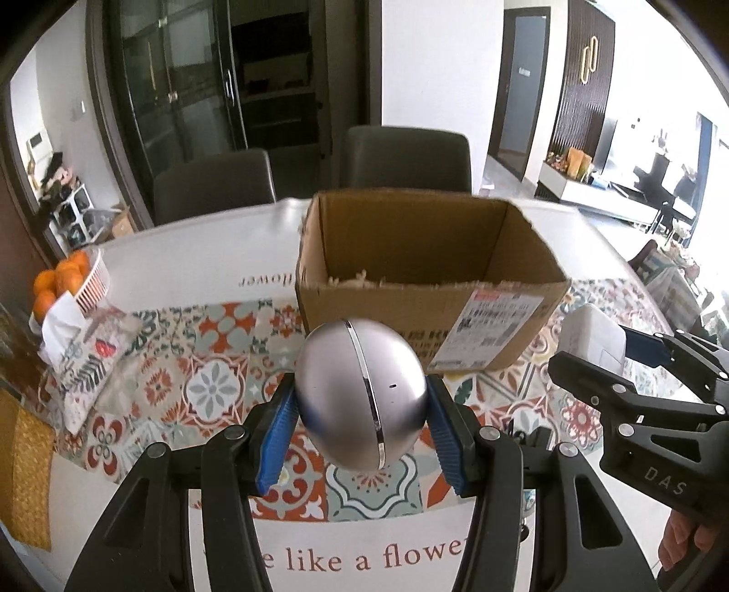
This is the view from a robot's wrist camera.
(1) Along the viewing direction, how far away is the spot at pixel (310, 340)? Answer in a sentence.
Solution: It's roughly 110mm from the lens.
(2) Find the depth of the spot at pixel (383, 122). Tell me briefly.
Solution: 1158mm from the camera.
(3) Between the spot at pixel (413, 453) and the spot at pixel (167, 157), which is nearer the lens? Answer in a sentence.
Solution: The spot at pixel (413, 453) is closest.
(4) Could you work out the distance between the spot at pixel (167, 157) and the spot at pixel (383, 122)? Tell me briefly.
Solution: Just about 1284mm.
